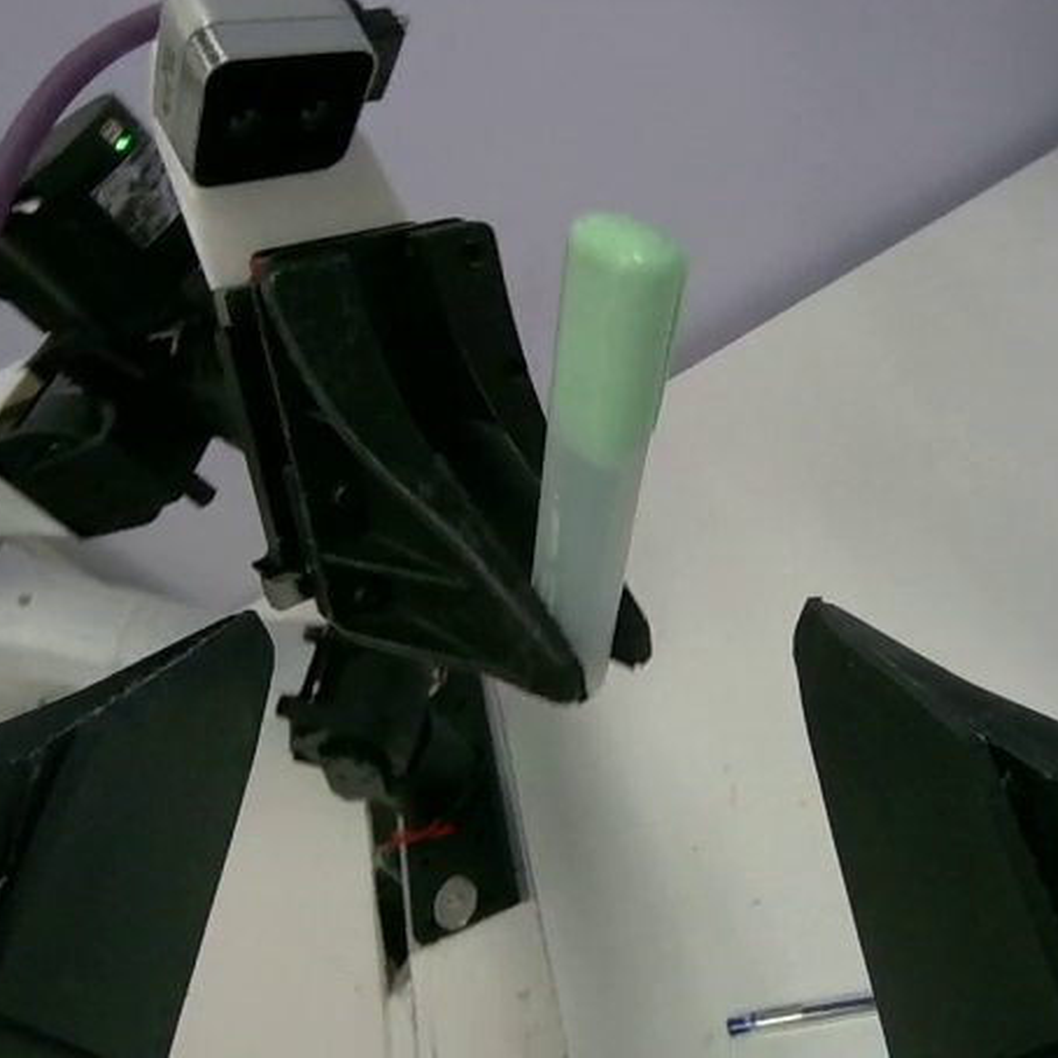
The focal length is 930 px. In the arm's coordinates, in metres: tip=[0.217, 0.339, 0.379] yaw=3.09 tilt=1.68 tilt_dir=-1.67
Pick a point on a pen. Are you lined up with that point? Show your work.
Pen: at (816, 1012)
Where the gripper would land if it went straight down: below the image
Offset right in the image ≈ -0.049 m
Offset up in the image ≈ 0.049 m
Image right, in the arm's axes = (cos(yaw), sin(yaw)) = (cos(3.09), sin(3.09)) = (-0.999, 0.052)
Image up, in the arm's axes = (-sin(yaw), cos(yaw)) = (-0.052, -0.999)
Move = offset right × image right + offset up × image up = -0.049 × (-0.999, 0.052) + 0.049 × (-0.052, -0.999) = (0.046, -0.051) m
Goal = tip + move = (0.217, 0.339) + (0.046, -0.051) = (0.263, 0.288) m
Distance to move = √(0.046² + (-0.051)²) = 0.069 m
Lined up (within 0.02 m)? 0.069 ≥ 0.02, so no
